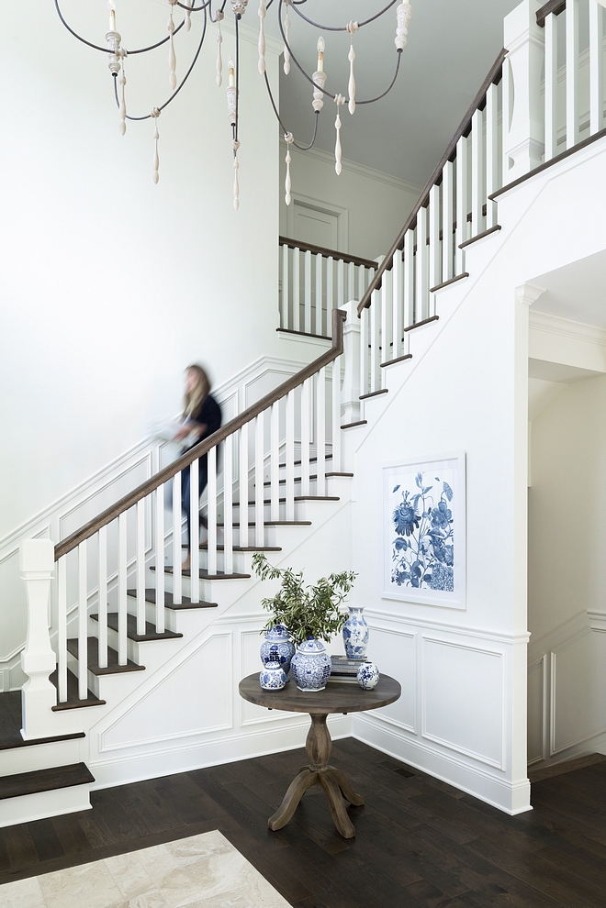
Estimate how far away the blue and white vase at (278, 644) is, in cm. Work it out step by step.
Opposite edges: (279, 624), (263, 666)
Physical size ≈ 21.6 cm
Size in pixels = sqrt((279 - 263)^2 + (666 - 624)^2) = 45 px
Focal length ≈ 650 px
Depth = focal length * physical size / size in pixels = 650 * 21.6 / 45 = 312.0 cm
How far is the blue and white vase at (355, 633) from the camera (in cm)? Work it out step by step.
Opposite edges: (355, 607), (355, 659)
Physical size ≈ 26.8 cm
Size in pixels = 659 - 607 = 52 px
Depth = focal length * physical size / size in pixels = 650 * 26.8 / 52 = 335.0 cm
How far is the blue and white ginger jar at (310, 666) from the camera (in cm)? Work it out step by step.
Opposite edges: (311, 635), (310, 691)
Physical size ≈ 26.3 cm
Size in pixels = sqrt((311 - 310)^2 + (691 - 635)^2) = 56 px
Depth = focal length * physical size / size in pixels = 650 * 26.3 / 56 = 305.3 cm
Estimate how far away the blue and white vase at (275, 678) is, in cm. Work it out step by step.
Opposite edges: (273, 661), (273, 691)
Physical size ≈ 14.2 cm
Size in pixels = 691 - 661 = 30 px
Depth = focal length * physical size / size in pixels = 650 * 14.2 / 30 = 307.7 cm
